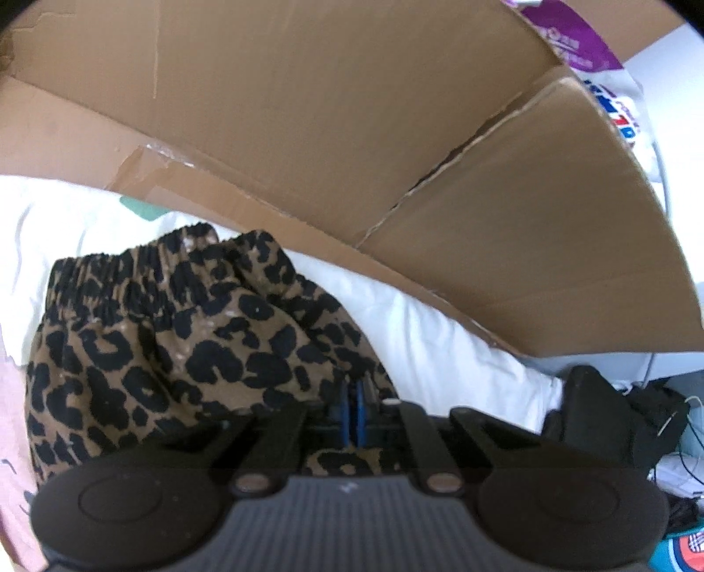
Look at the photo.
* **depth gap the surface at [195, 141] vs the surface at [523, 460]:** 6 in
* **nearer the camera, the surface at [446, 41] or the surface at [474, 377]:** the surface at [446, 41]
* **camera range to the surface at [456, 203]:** 7 in
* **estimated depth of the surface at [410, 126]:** 6 in
